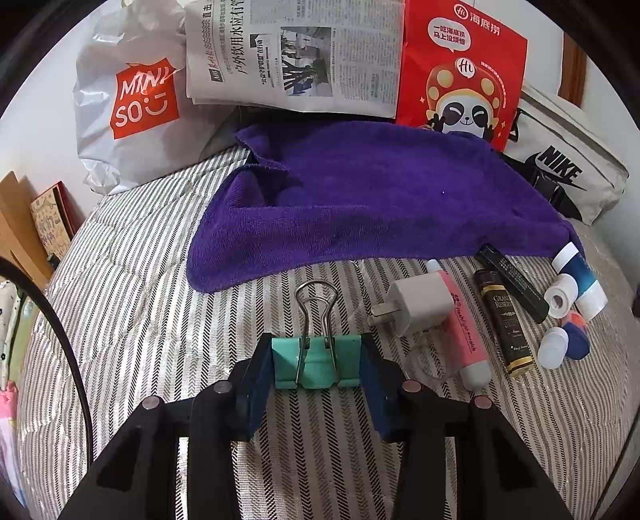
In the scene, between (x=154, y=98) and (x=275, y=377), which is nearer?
(x=275, y=377)

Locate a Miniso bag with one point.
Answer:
(136,104)

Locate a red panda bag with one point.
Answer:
(460,72)

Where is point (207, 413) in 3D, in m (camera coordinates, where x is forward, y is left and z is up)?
(0.061, 0.033, -0.041)

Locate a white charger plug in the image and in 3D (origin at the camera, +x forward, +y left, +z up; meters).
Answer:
(416,306), at (0.113, -0.049, -0.015)

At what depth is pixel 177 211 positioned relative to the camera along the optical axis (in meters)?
0.204

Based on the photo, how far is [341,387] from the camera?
0.109 m

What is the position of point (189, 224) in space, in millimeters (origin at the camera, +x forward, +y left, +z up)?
(191, 110, 46)

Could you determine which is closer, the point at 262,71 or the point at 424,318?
the point at 424,318

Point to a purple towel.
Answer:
[372, 200]

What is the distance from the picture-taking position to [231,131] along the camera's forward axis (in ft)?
0.917

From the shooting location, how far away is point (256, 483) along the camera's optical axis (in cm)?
8.0

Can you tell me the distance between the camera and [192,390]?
0.351 ft

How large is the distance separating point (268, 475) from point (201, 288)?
0.113 meters

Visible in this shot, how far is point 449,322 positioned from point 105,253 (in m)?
0.290

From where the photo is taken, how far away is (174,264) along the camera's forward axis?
16.4 cm

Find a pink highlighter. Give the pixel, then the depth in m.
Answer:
(460, 324), 0.119 m

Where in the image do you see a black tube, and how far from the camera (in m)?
[512,282], 0.140 m

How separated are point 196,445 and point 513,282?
206 millimetres

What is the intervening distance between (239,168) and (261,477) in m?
0.196

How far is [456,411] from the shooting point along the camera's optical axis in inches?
2.48

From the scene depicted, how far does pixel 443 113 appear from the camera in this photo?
0.260 m

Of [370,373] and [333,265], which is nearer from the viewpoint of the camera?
[370,373]
